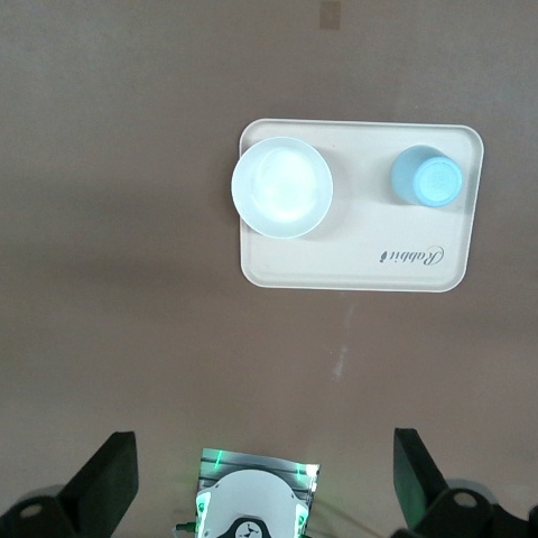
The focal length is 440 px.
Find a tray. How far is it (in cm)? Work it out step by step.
Location: (379, 243)
Edge pixels: (357, 289), (362, 122)
Span in the image = sqrt((362 - 357)**2 + (289 - 122)**2) = 167 px
Physical span ~ 22.2 cm
Depth = focal length * physical span / span in the image = 440 * 22.2 / 167 = 58.5 cm
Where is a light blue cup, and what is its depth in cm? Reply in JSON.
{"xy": [427, 178], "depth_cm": 47.7}
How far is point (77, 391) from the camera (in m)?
0.670
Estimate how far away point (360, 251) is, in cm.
59.5
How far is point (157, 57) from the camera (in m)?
0.523
